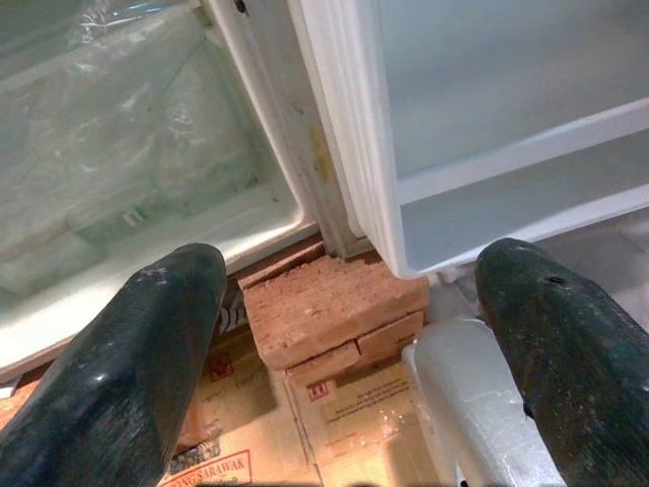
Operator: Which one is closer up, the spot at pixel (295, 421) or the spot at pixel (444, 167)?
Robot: The spot at pixel (444, 167)
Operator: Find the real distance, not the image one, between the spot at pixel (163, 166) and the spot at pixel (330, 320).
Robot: 10.0 inches
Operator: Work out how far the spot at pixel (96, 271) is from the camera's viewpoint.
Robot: 19.9 inches
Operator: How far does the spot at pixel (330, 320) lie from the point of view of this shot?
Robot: 18.2 inches
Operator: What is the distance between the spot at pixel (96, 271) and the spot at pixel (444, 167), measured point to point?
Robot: 17.3 inches
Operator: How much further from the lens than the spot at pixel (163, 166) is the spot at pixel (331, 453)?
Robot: 4.1 inches
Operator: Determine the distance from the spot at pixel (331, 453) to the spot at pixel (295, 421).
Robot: 2.7 inches
